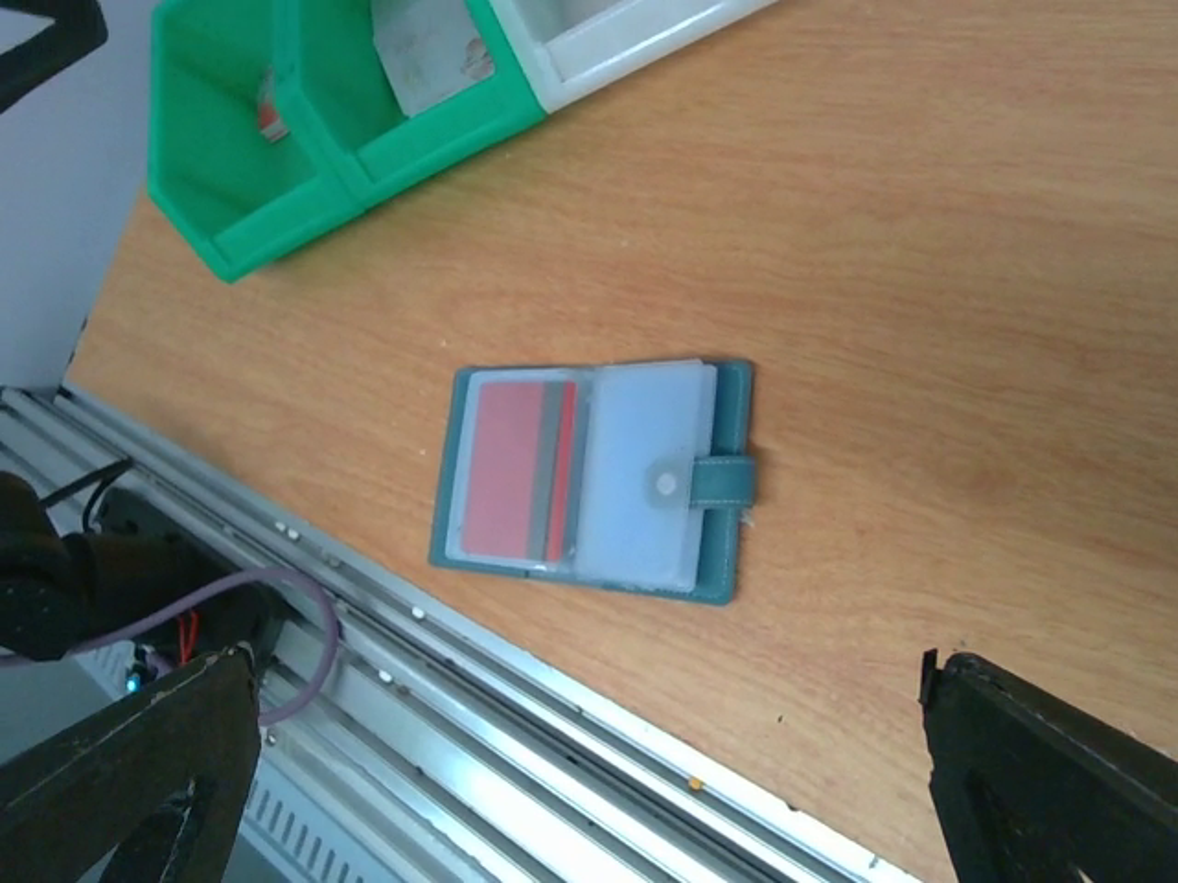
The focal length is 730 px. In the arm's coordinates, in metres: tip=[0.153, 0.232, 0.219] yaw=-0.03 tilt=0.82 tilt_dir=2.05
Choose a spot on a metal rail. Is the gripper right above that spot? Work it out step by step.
Metal rail: at (553, 718)
Spot straight below the gripper: (844, 640)
Offset right in the picture: about -0.132 m
Offset up in the picture: about -0.036 m
Picture right, in the arm's axes = (cos(yaw), sin(yaw)) = (cos(-0.03), sin(-0.03)) = (1.000, -0.030)
Picture up, in the arm's axes = (-sin(yaw), cos(yaw)) = (0.030, 1.000)
Move = offset right * picture right + offset up * picture up = -0.132 * (1.000, -0.030) + (-0.036) * (0.030, 1.000) = (-0.133, -0.032) m
Target = tip + move = (0.153, 0.232) + (-0.133, -0.032) = (0.020, 0.200) m
Distance to move = sqrt((-0.133)^2 + (-0.032)^2) = 0.137 m
Lined up (within 0.02 m)? 0.137 >= 0.02, so no
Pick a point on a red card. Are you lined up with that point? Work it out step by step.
Red card: at (512, 470)
Spot straight below the gripper: (844, 640)
Offset right in the picture: about -0.143 m
Offset up in the picture: about 0.078 m
Picture right, in the arm's axes = (cos(yaw), sin(yaw)) = (cos(-0.03), sin(-0.03)) = (1.000, -0.030)
Picture up, in the arm's axes = (-sin(yaw), cos(yaw)) = (0.030, 1.000)
Move = offset right * picture right + offset up * picture up = -0.143 * (1.000, -0.030) + 0.078 * (0.030, 1.000) = (-0.141, 0.082) m
Target = tip + move = (0.153, 0.232) + (-0.141, 0.082) = (0.012, 0.314) m
Distance to move = sqrt((-0.141)^2 + 0.082^2) = 0.163 m
Lined up (within 0.02 m)? 0.163 >= 0.02, so no
